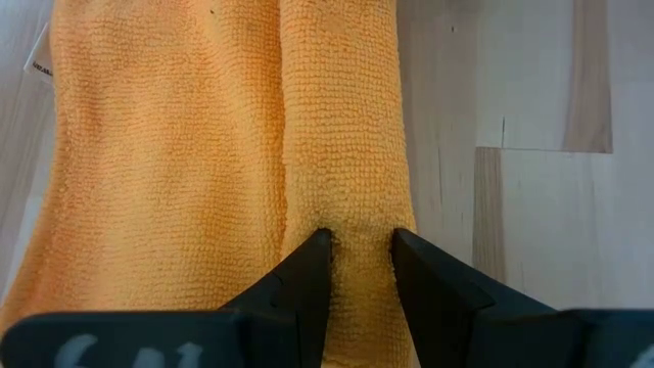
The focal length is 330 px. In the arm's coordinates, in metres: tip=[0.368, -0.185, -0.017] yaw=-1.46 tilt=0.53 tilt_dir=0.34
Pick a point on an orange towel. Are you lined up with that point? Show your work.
Orange towel: pixel (204, 152)
Spot straight below the gripper: (360, 245)
Offset right in the picture: about -0.060 m
Offset up in the picture: about 0.036 m
Picture right, in the arm's axes = (cos(yaw), sin(yaw)) = (cos(-1.46), sin(-1.46)) = (0.111, -0.994)
Picture up, in the arm's axes = (-sin(yaw), cos(yaw)) = (0.994, 0.111)
Move = offset right * picture right + offset up * picture up = -0.060 * (0.111, -0.994) + 0.036 * (0.994, 0.111) = (0.029, 0.064) m
Target = tip + move = (0.368, -0.185) + (0.029, 0.064) = (0.397, -0.121) m
Length of the move = sqrt(0.029^2 + 0.064^2) = 0.070 m
Lined up (within 0.02 m)? 0.070 >= 0.02, so no
